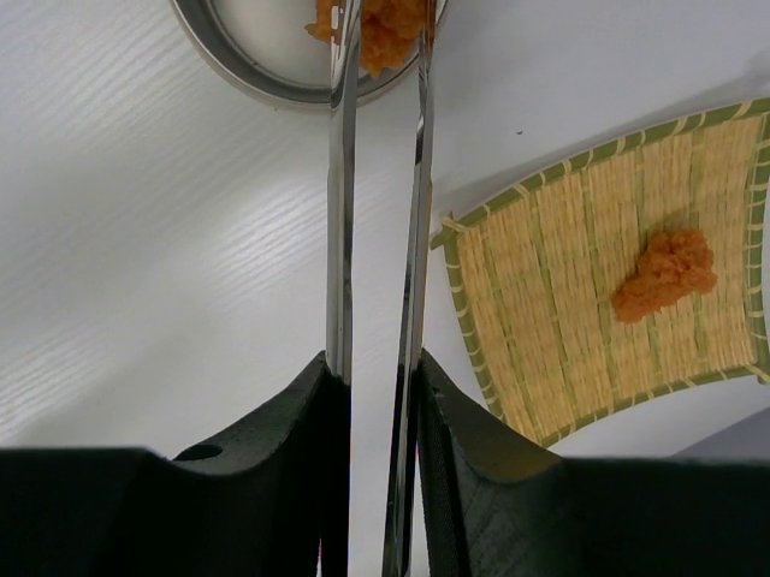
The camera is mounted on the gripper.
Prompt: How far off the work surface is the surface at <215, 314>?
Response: Approx. 0.0 centimeters

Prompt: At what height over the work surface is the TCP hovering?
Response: Approx. 13.9 centimeters

